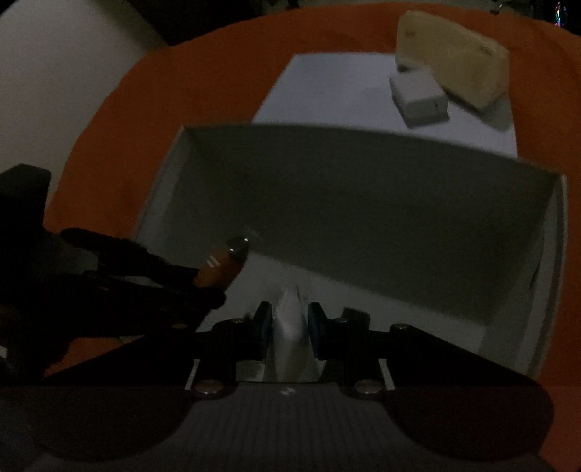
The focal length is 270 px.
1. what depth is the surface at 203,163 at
11.4 inches
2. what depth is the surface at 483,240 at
9.2 inches
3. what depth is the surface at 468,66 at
7.9 inches
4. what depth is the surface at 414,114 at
10.2 inches
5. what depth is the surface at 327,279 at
11.5 inches
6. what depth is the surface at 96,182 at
23.8 inches
